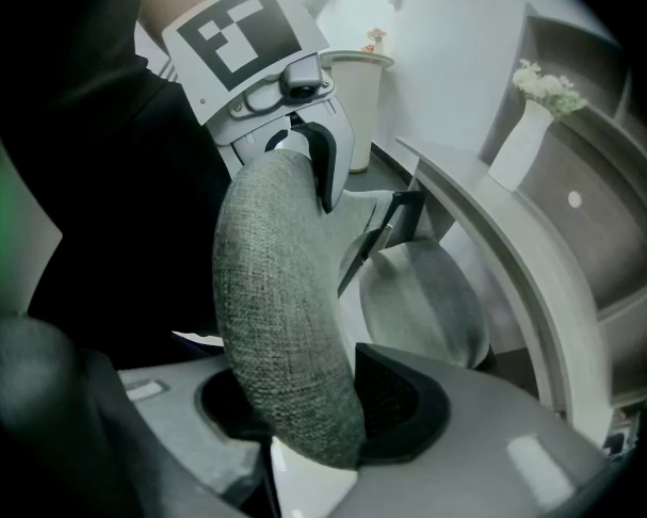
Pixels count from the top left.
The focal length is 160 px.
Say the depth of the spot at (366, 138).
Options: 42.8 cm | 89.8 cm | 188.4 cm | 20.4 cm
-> 89.8 cm
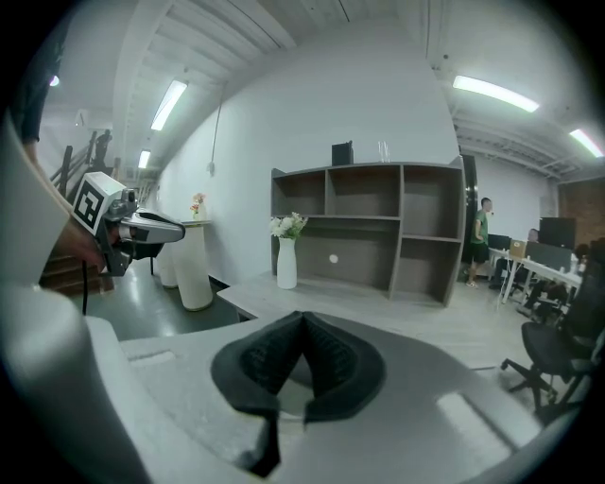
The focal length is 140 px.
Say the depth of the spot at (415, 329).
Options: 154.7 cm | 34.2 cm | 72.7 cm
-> 34.2 cm
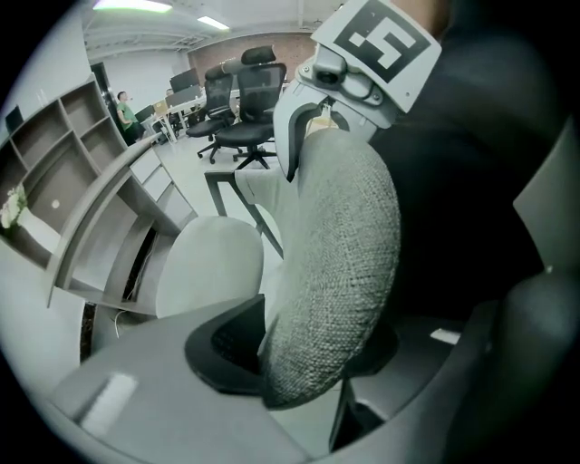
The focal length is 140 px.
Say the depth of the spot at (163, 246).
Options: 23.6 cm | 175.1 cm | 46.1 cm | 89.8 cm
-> 89.8 cm
